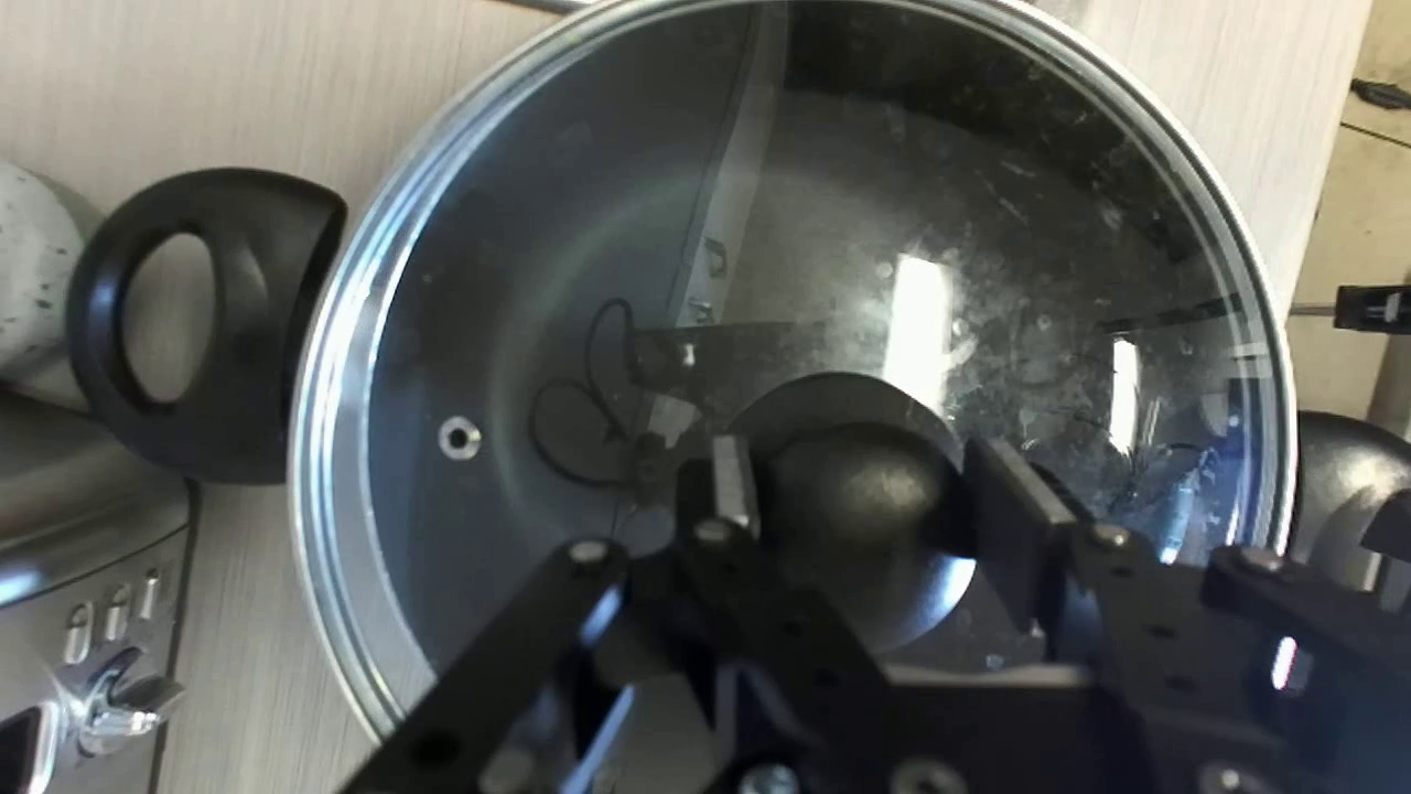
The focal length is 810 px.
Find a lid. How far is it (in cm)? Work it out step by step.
Location: (746, 196)
Opposite edges: (298, 409), (1236, 214)
Size in pixels = √((1236 - 298)² + (409 - 214)²) = 958 px
Physical size ≈ 23.4 cm
Distance from the camera = focal length · physical size / size in pixels = 810 · 23.4 / 958 = 19.8 cm
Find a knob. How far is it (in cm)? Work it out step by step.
Location: (129, 707)
Opposite edges: (91, 688), (151, 732)
Size in pixels = √((151 - 91)² + (732 - 688)²) = 74 px
Physical size ≈ 2.1 cm
Distance from the camera = focal length · physical size / size in pixels = 810 · 2.1 / 74 = 23.0 cm
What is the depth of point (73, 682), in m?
0.23
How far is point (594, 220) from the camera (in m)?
0.20
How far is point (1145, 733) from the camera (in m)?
0.08
